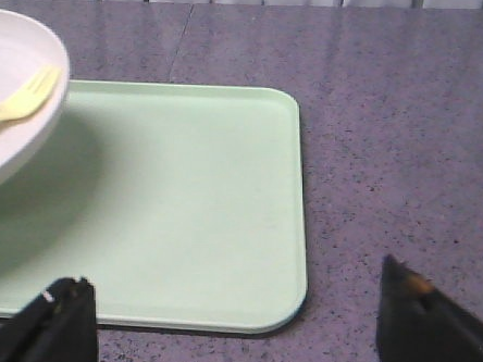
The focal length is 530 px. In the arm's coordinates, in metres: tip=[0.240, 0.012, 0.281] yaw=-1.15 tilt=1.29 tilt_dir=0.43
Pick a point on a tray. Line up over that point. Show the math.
Tray: at (159, 194)
Where the gripper would land: below the picture
Error right in the picture ~ -0.059 m
Error up in the picture ~ 0.235 m
Picture right, in the arm's axes = (cos(yaw), sin(yaw)) = (cos(-1.15), sin(-1.15)) = (0.408, -0.913)
Picture up, in the arm's axes = (-sin(yaw), cos(yaw)) = (0.913, 0.408)
Move = error right * picture right + error up * picture up = -0.059 * (0.408, -0.913) + 0.235 * (0.913, 0.408) = (0.190, 0.150) m
Target = tip + move = (0.240, 0.012) + (0.190, 0.150) = (0.430, 0.162) m
Length of the move = sqrt(0.190**2 + 0.150**2) = 0.242 m
Lined up before moving (within 0.02 m)? 0.242 >= 0.02, so no
